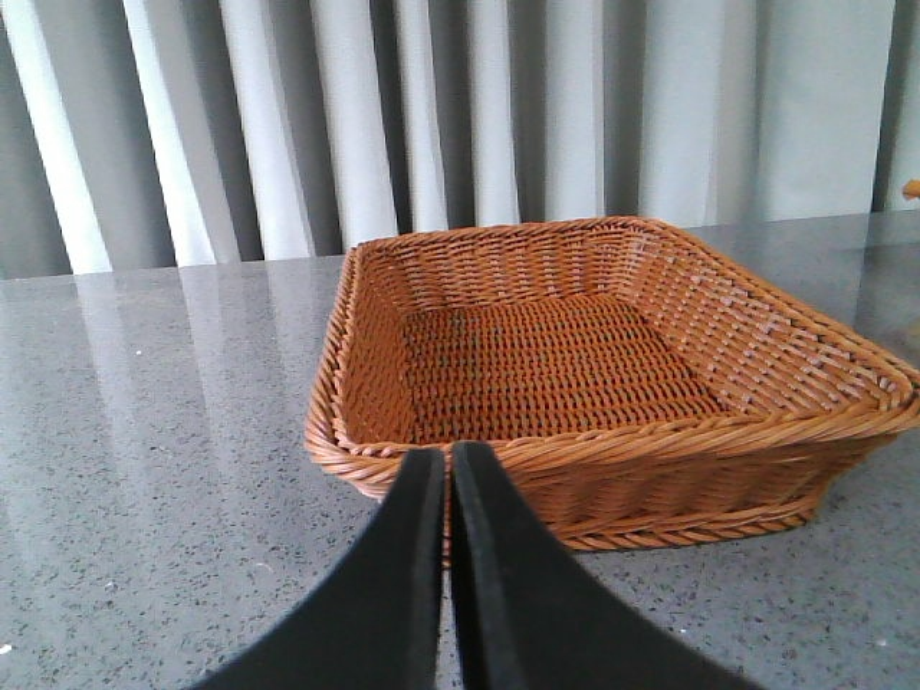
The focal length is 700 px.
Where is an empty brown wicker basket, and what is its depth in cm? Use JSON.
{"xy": [604, 433], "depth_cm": 24.4}
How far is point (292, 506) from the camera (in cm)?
32.9
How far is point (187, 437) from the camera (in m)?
0.398
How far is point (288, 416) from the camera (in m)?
0.414
